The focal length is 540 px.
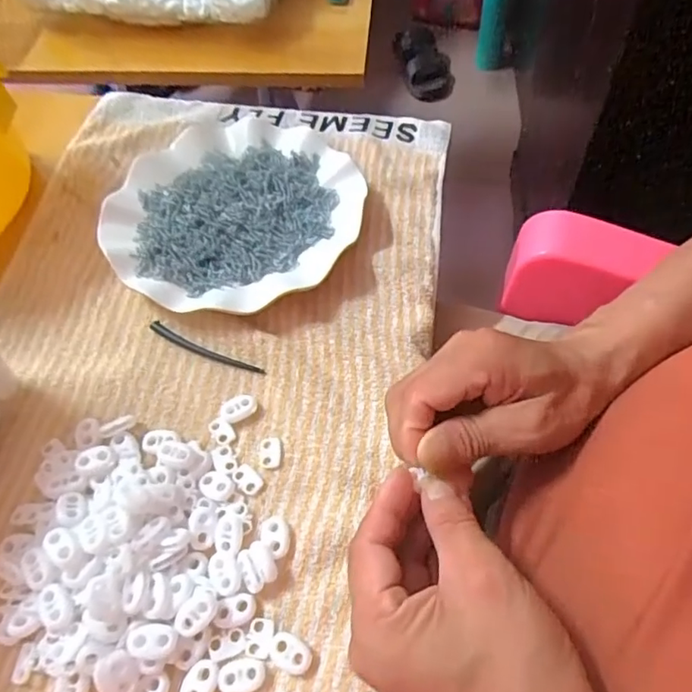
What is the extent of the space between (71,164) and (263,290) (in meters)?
0.22

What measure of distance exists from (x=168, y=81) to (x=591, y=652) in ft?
1.93

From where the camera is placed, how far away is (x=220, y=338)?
367mm

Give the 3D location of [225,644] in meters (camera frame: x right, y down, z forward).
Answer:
(-0.060, 0.151, 0.273)

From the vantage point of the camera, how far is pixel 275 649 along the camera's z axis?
269mm

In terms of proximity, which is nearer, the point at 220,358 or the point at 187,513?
the point at 187,513

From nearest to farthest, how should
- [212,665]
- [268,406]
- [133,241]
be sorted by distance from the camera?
[212,665], [268,406], [133,241]

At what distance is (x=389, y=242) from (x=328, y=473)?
177 mm

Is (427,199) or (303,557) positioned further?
(427,199)

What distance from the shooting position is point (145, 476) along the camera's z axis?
31.3cm

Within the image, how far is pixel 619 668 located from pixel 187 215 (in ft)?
1.23

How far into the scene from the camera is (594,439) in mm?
261

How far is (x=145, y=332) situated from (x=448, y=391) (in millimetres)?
223

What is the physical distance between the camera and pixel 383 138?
0.47 m

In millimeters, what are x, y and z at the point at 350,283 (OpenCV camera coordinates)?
(4, -43, 379)

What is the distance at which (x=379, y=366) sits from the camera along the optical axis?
1.139 feet

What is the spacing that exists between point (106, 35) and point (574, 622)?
25.51 inches

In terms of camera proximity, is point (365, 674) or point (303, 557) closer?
point (365, 674)

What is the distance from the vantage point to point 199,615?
0.27 metres

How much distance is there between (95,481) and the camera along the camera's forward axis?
31.8 cm

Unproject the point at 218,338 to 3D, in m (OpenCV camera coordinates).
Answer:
(-0.084, -0.005, 0.368)

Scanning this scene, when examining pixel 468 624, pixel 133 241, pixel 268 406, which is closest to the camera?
pixel 468 624

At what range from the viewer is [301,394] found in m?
0.34
